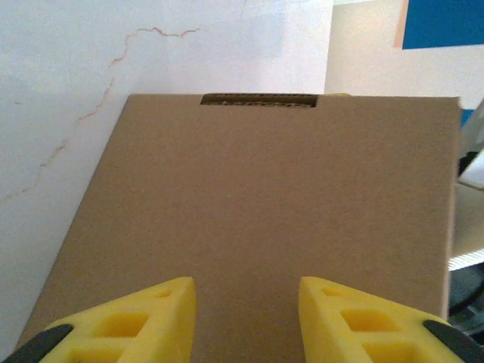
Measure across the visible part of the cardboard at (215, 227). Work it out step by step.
Real size ≈ 16.5 cm
Endpoints: (72, 225), (450, 232)
Apparent size = √((450 − 72)² + (232 − 225)²) = 378 px
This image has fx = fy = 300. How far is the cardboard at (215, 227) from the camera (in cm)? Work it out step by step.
Depth = focal length × real size / apparent size = 300 × 16.5 / 378 = 13.1 cm
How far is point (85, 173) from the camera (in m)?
0.153
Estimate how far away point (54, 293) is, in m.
0.136
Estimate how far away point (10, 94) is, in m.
0.119
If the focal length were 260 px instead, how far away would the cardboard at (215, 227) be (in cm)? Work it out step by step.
Depth = focal length × real size / apparent size = 260 × 16.5 / 378 = 11.3 cm
